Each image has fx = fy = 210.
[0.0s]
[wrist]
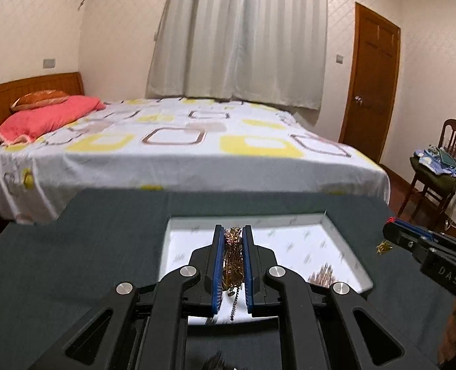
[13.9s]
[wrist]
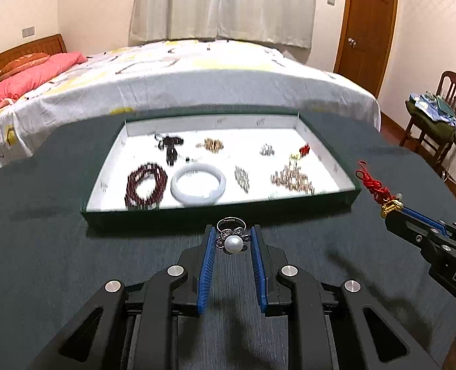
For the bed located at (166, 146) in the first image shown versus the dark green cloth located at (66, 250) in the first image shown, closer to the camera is the dark green cloth.
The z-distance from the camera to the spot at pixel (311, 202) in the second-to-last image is 538 mm.
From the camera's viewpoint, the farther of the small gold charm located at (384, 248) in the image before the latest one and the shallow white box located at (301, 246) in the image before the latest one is the shallow white box.
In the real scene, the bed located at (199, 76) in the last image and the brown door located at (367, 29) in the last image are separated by 2318 mm, point to point.
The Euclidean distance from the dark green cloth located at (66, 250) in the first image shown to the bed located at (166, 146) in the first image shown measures 425 mm.
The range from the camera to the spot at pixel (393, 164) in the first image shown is 2056 mm.
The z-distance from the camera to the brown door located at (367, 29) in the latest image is 1367 mm.
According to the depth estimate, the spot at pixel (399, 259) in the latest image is 177 mm from the camera.
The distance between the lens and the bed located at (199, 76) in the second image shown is 479 mm.
